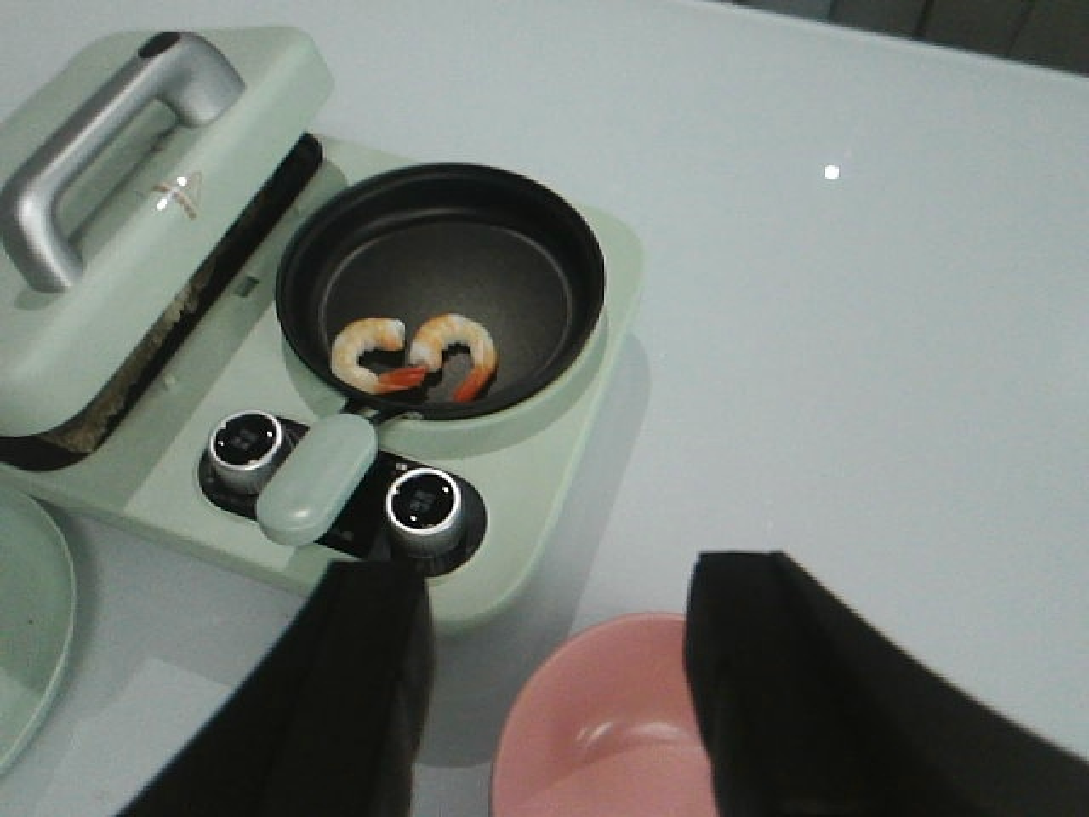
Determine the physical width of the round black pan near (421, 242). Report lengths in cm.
About 16.3 centimeters.

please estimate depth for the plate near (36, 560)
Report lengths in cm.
About 40.7 centimeters.

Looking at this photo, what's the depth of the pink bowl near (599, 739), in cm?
About 35.4 centimeters.

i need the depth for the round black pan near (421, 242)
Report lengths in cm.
About 46.7 centimeters.

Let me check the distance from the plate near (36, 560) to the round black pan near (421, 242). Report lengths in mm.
About 248 millimeters.

